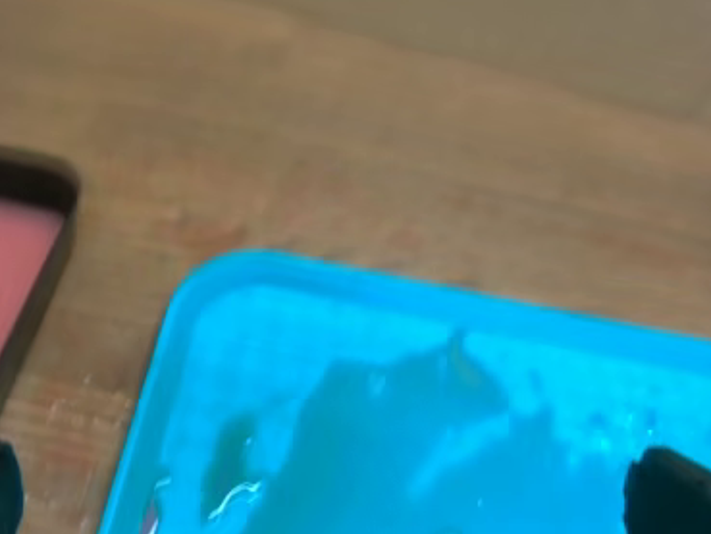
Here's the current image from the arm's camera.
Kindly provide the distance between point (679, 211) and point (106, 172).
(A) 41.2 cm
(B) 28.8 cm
(A)

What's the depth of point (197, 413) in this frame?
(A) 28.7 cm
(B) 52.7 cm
(A)

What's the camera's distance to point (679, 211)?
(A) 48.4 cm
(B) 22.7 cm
(A)

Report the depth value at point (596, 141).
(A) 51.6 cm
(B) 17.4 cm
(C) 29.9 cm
(A)

